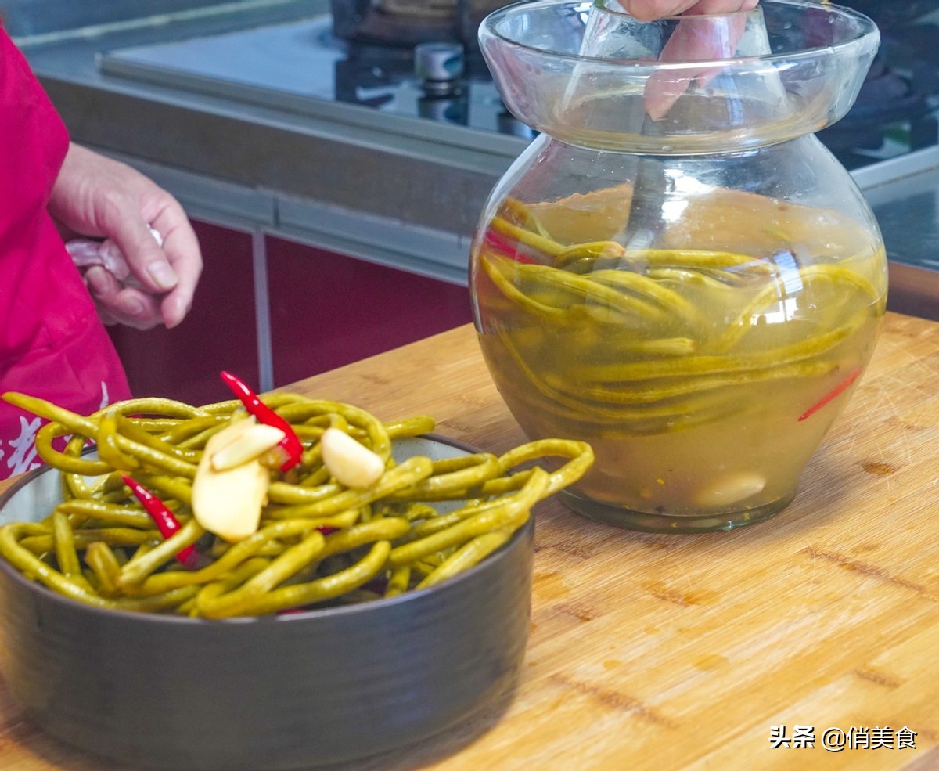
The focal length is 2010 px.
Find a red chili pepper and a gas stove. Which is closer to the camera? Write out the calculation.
Red chili pepper: at (268, 419), depth ≈ 79.8 cm
Gas stove: at (324, 74), depth ≈ 185.3 cm
Comparison: 79.8 < 185.3
Closer: red chili pepper
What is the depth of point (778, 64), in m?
0.880
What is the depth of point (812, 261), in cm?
90.8
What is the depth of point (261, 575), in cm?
73.6
